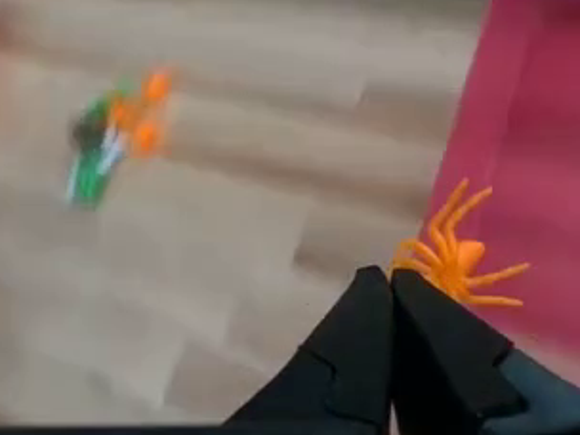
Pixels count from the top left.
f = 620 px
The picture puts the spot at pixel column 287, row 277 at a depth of 33.8 cm.
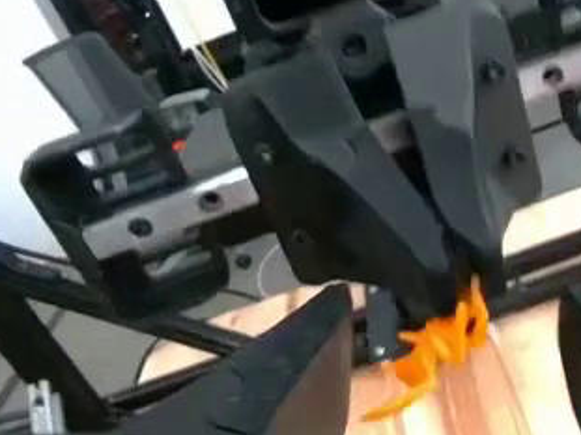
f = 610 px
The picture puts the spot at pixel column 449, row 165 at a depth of 11.6 cm.
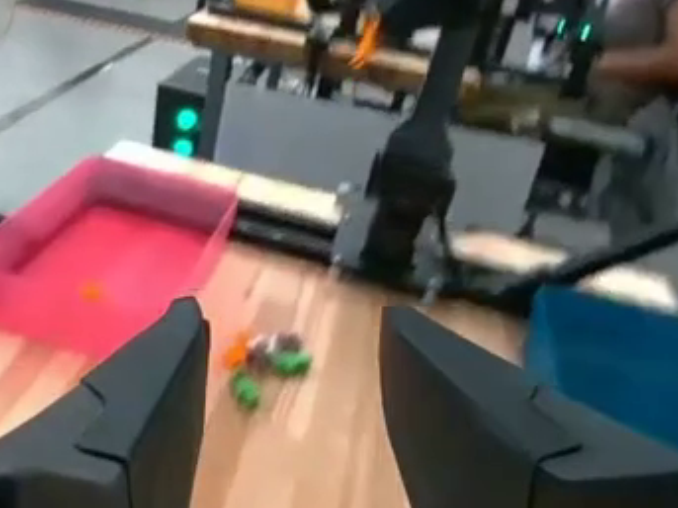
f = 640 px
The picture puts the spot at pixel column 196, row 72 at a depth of 233.8 cm.
